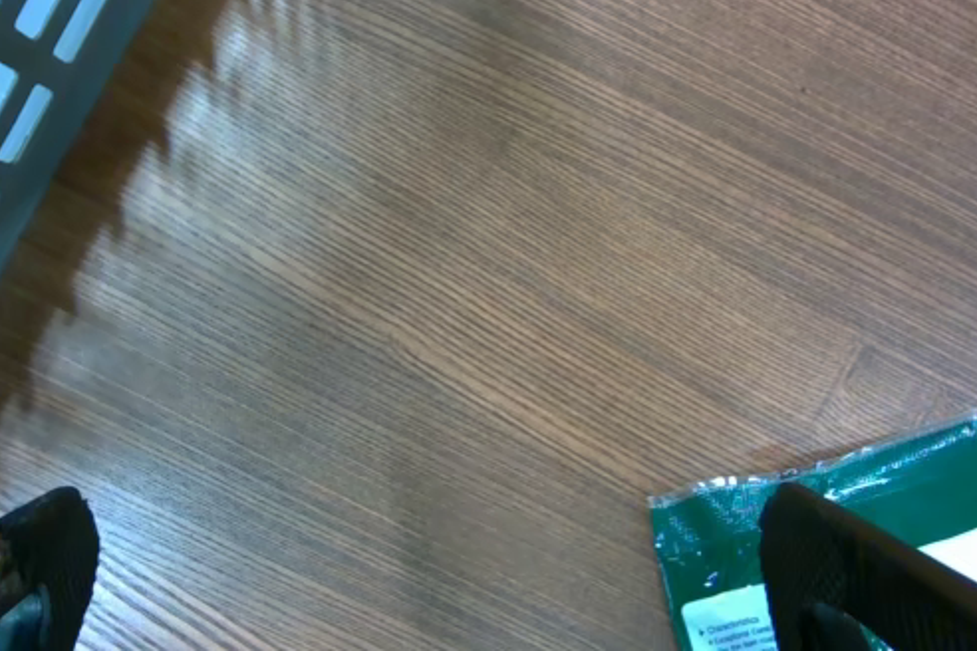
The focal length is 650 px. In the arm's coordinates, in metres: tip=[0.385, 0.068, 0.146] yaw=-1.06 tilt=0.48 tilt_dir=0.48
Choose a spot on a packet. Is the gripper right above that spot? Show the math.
Packet: pixel (914, 481)
Going straight down, the gripper lands at: (424, 390)
Offset right in the picture ~ 0.193 m
Offset up in the picture ~ -0.034 m
Picture right, in the arm's axes = (cos(yaw), sin(yaw)) = (cos(-1.06), sin(-1.06)) = (0.489, -0.872)
Picture up, in the arm's axes = (-sin(yaw), cos(yaw)) = (0.872, 0.489)
Move = offset right * picture right + offset up * picture up = 0.193 * (0.489, -0.872) + (-0.034) * (0.872, 0.489) = (0.065, -0.185) m
New position = tip + move = (0.385, 0.068) + (0.065, -0.185) = (0.450, -0.117) m
Distance to move = sqrt(0.065**2 + (-0.185)**2) = 0.196 m
Lined up (within 0.02 m)? 0.196 >= 0.02, so no
